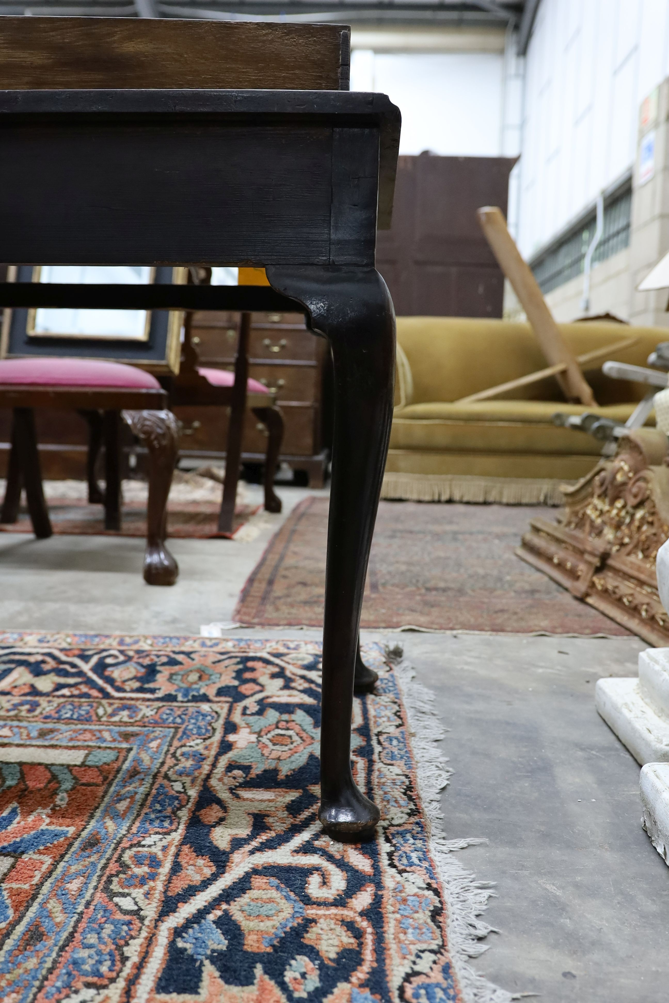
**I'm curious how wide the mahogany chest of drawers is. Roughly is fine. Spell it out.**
Eighty-two centimetres

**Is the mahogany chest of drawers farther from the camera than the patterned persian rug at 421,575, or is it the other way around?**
The mahogany chest of drawers

